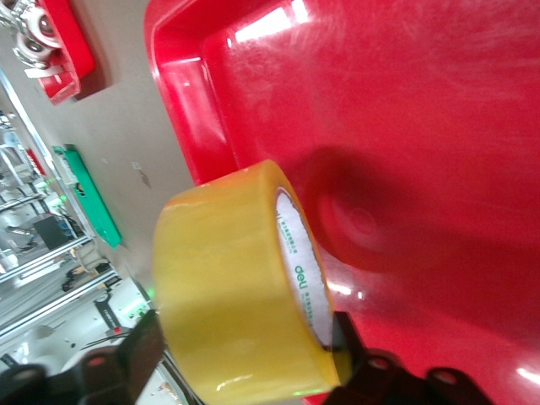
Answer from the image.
The tray floor located at x=422, y=126 is at a depth of 128 mm.
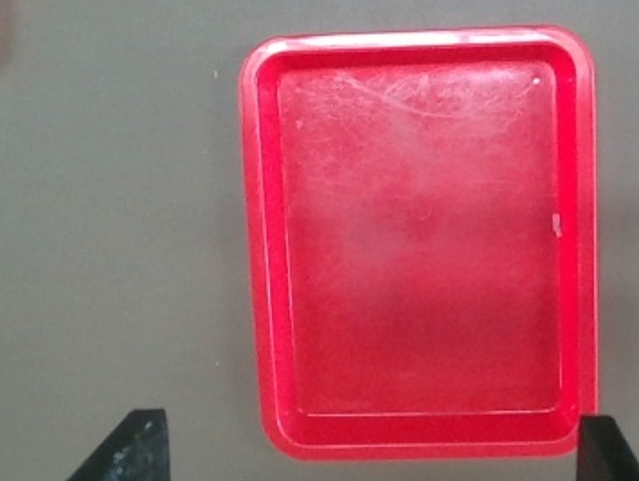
The surface at x=49, y=359 is at a depth of 638 mm.
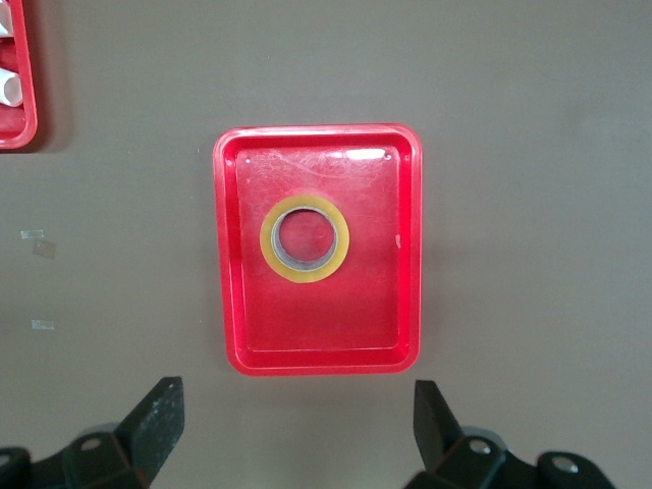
The tape located at x=267, y=241 is at a depth of 495 mm.
